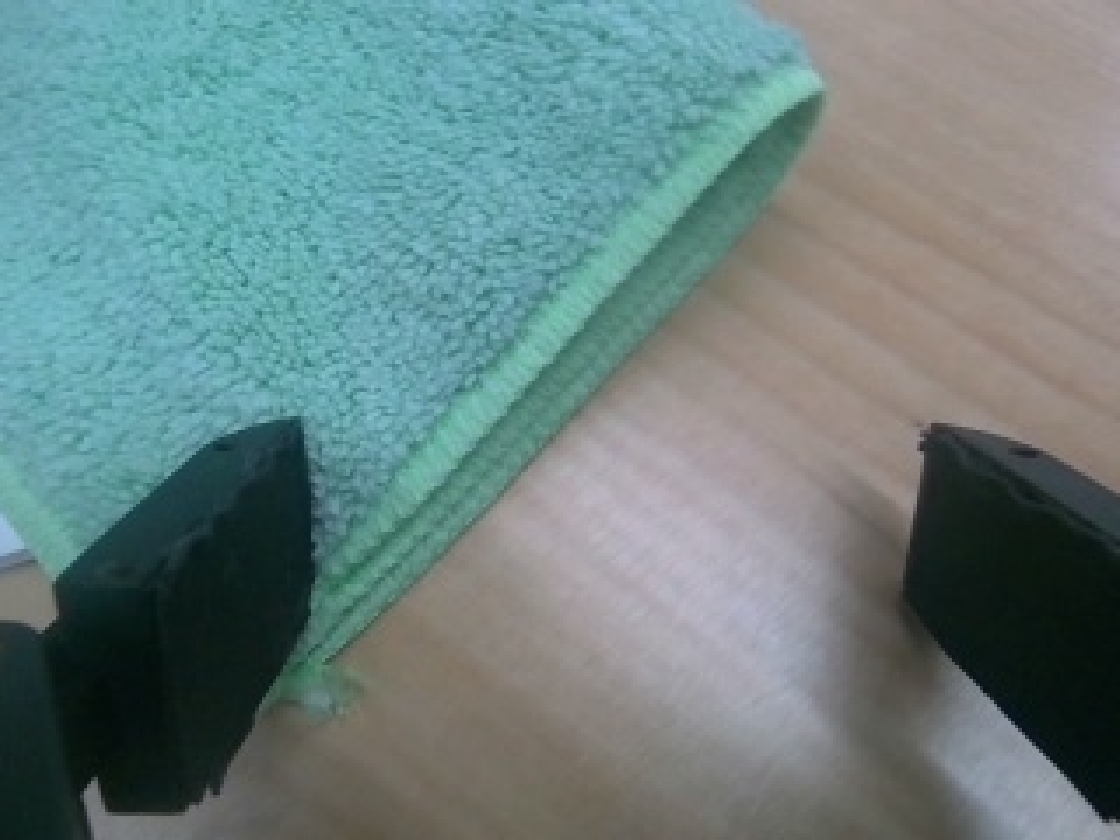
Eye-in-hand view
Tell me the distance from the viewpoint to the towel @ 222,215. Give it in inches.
Approximately 4.1 in.
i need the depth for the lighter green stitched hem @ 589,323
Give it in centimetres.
Approximately 9.8 cm.
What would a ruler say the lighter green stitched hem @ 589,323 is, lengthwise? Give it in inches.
Approximately 3.6 in.
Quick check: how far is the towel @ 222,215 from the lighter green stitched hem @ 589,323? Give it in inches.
Approximately 2.1 in.
